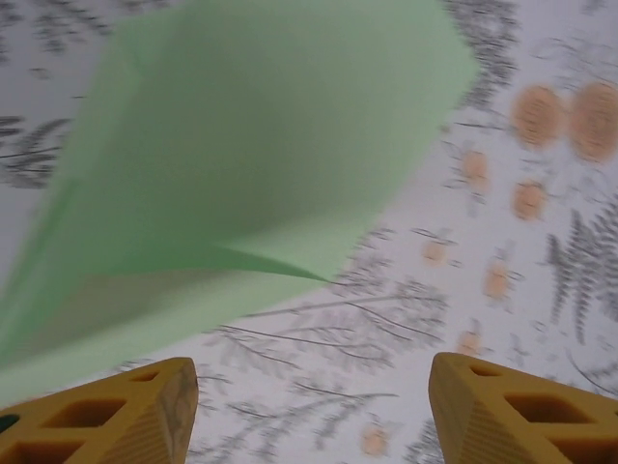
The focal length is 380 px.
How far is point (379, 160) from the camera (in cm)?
15.5
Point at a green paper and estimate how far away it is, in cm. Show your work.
Pixel: (247, 134)
Opposite edges: (35, 224), (473, 61)
Apparent span = √((473 − 35)² + (224 − 61)²) = 467 px
Real span ≈ 17.9 cm
Distance from the camera = focal length × real span / apparent span = 380 × 17.9 / 467 = 14.6 cm
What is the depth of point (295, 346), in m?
0.156
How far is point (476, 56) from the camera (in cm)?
16.3
